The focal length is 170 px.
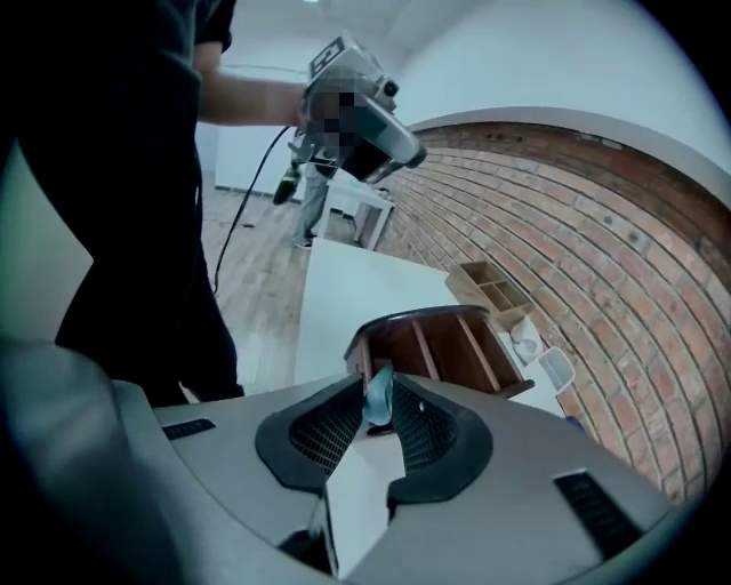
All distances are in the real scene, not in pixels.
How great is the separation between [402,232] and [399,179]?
621 millimetres

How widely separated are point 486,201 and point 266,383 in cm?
125.3

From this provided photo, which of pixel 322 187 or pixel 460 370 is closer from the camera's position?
pixel 460 370

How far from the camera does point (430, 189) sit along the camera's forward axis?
98.0 cm

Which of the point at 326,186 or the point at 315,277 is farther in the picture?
the point at 326,186

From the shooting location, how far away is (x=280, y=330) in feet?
2.93

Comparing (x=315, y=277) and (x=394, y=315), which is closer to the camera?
(x=394, y=315)

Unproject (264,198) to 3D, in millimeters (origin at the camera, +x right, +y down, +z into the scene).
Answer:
(-1565, -1359, 2160)

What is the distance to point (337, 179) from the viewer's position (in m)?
1.40

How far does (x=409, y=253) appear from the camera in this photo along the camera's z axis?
1.11m

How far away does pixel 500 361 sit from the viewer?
0.486ft

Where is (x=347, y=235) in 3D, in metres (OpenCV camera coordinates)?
(-0.289, -0.712, 2.225)

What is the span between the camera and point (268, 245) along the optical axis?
141.6cm

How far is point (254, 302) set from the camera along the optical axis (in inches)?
37.68

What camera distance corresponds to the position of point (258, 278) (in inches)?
43.66

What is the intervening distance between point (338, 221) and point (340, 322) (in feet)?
8.24

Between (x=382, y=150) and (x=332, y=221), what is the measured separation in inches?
100.06
